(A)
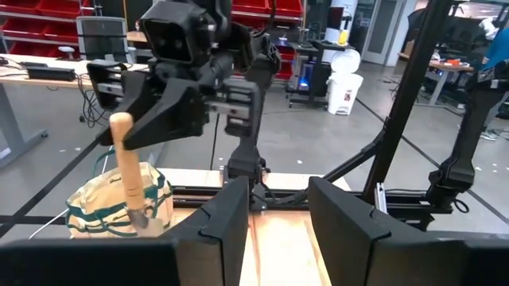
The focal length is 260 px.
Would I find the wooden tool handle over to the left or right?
Left
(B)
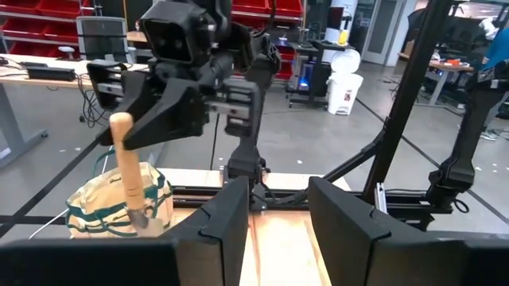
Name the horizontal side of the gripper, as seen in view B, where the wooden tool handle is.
Left
